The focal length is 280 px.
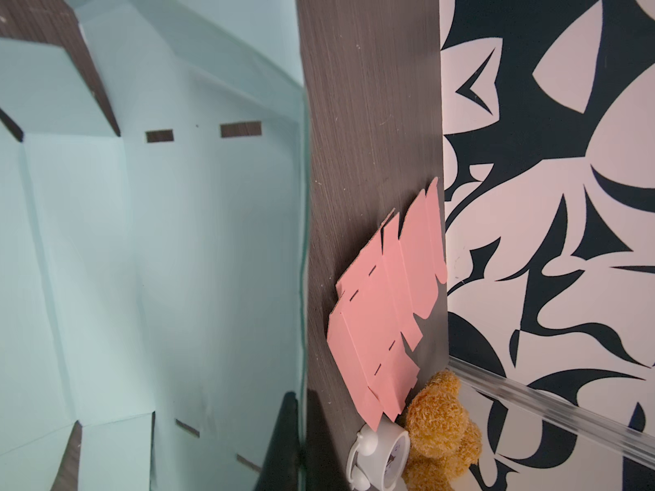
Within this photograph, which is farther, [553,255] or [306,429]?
[553,255]

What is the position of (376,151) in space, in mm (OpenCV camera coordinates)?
(56, -105, 338)

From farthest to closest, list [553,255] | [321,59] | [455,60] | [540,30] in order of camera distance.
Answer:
[553,255]
[455,60]
[540,30]
[321,59]

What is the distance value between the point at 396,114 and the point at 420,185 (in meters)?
0.121

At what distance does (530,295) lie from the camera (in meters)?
0.565

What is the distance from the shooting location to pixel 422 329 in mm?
536

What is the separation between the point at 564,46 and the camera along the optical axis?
396 mm

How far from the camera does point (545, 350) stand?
597 millimetres

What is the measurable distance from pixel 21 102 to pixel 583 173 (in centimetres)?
61.1

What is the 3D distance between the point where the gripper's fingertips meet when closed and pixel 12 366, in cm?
13.8

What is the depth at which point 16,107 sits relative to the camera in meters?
0.107

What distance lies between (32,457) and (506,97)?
617mm

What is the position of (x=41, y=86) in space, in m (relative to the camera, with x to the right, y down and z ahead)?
(-0.126, -0.066, 0.110)

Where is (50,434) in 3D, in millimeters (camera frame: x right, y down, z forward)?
(-143, 92, 128)

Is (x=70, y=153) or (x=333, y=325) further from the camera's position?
(x=333, y=325)

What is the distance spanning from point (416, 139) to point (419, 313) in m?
0.265

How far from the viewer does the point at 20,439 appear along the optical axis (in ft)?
0.383

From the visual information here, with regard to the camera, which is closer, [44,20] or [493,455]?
[44,20]

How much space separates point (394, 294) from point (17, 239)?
0.397 metres

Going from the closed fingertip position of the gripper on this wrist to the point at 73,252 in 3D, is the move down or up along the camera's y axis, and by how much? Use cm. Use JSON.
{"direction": "up", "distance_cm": 4.8}

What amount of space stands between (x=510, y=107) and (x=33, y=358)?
594mm

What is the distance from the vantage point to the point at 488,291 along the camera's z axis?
0.611 metres

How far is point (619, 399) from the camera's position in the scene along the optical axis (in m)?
0.556

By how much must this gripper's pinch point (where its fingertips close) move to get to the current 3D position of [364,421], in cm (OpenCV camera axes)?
(6.4, 19.4, 31.9)

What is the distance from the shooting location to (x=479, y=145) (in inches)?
19.70

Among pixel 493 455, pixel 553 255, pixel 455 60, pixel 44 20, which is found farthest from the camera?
pixel 493 455

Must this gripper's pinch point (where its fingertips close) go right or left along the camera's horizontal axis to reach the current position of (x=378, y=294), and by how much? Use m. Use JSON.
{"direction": "right", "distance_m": 0.077}
